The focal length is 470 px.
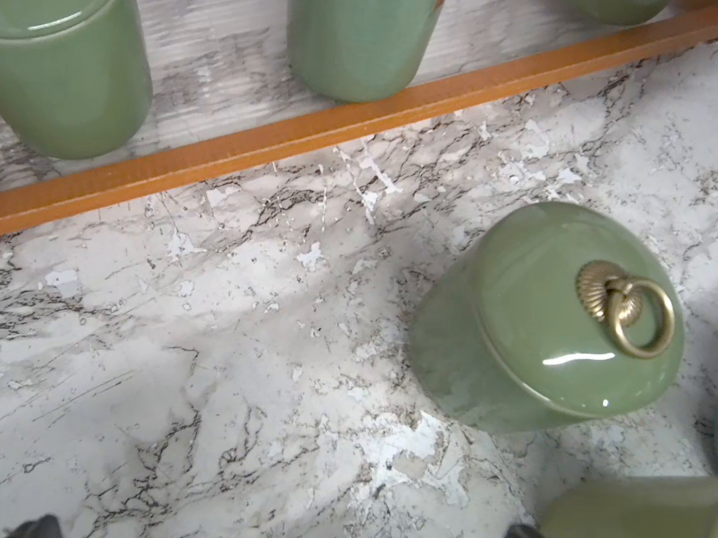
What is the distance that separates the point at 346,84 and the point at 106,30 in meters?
0.120

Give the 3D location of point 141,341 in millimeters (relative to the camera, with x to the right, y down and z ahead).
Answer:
(-105, 33, 208)

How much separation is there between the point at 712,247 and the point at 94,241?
34.6 centimetres

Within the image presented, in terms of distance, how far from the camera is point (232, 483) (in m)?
0.198

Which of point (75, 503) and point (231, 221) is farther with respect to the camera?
point (231, 221)

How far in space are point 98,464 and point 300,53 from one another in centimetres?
21.4

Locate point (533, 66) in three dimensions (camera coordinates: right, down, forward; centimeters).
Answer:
(9.8, -11.1, 30.2)

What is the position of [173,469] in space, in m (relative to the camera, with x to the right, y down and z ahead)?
(-0.083, 0.083, 0.193)

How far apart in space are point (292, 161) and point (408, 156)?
6.9cm

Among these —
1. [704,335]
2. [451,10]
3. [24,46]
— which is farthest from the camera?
[451,10]

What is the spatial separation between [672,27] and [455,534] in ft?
1.043

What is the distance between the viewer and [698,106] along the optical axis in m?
0.355

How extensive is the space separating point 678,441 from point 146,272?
0.274 m

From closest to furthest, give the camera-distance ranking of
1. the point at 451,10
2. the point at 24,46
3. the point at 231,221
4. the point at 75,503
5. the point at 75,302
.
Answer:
1. the point at 24,46
2. the point at 75,503
3. the point at 75,302
4. the point at 231,221
5. the point at 451,10

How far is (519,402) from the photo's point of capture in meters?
0.178

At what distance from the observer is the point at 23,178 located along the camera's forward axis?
21.8cm

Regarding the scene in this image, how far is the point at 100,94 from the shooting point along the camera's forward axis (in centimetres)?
18.5

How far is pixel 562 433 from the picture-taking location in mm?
247

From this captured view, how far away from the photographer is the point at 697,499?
16.3 centimetres

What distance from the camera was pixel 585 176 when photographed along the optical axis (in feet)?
1.021

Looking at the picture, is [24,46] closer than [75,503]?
Yes

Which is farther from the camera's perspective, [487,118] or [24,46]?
[487,118]

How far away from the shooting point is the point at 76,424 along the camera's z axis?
0.618 ft
